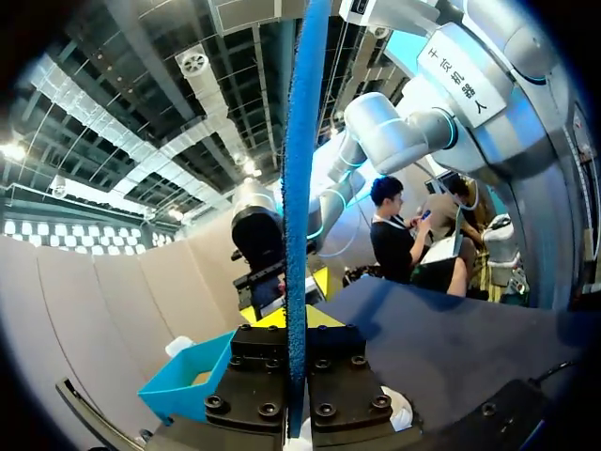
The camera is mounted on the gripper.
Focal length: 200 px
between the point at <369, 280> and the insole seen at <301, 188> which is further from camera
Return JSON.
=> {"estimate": "point at <369, 280>"}
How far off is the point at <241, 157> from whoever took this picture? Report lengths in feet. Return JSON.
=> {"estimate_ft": 23.2}
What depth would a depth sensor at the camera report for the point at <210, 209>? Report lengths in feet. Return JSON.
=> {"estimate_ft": 27.6}
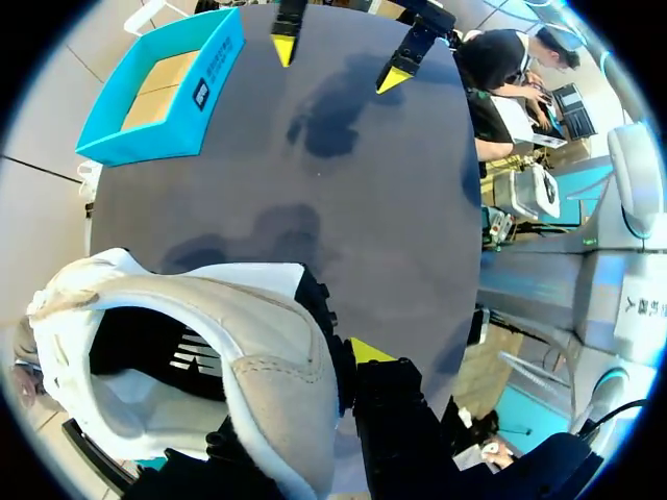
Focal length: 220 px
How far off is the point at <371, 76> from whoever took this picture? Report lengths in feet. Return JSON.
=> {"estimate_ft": 1.3}
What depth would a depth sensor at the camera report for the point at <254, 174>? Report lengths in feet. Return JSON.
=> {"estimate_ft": 1.2}
